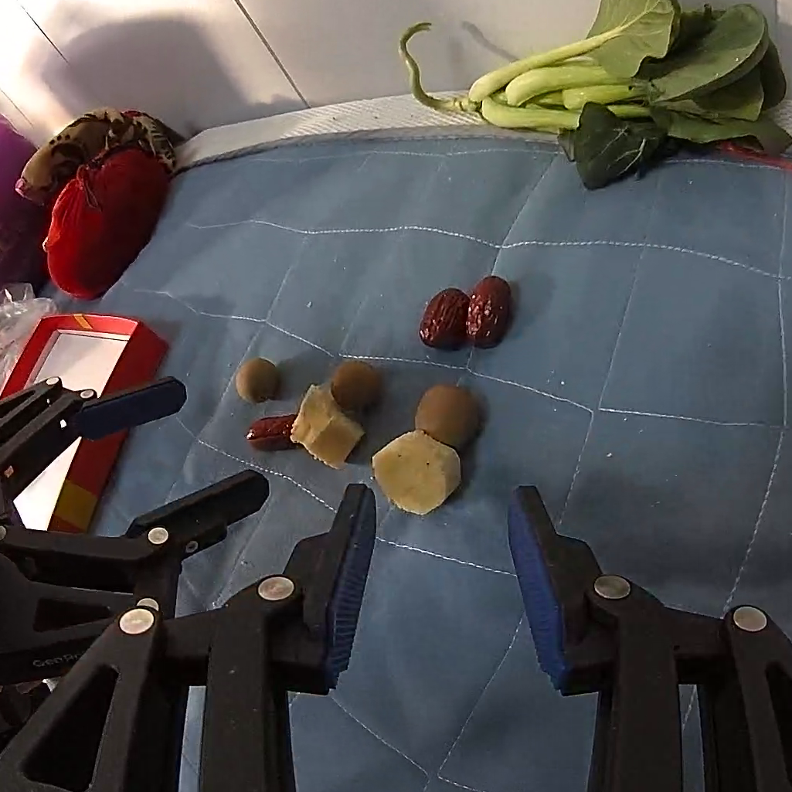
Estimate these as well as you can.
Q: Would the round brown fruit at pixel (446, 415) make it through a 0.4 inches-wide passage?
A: no
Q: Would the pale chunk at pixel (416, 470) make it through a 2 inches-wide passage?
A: yes
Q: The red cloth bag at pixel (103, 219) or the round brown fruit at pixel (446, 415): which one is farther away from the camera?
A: the red cloth bag
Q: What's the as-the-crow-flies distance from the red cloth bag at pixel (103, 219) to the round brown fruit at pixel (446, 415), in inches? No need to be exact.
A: 15 inches
